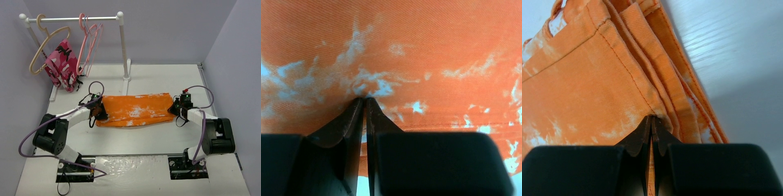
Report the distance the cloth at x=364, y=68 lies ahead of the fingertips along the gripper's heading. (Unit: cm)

0.5 centimetres

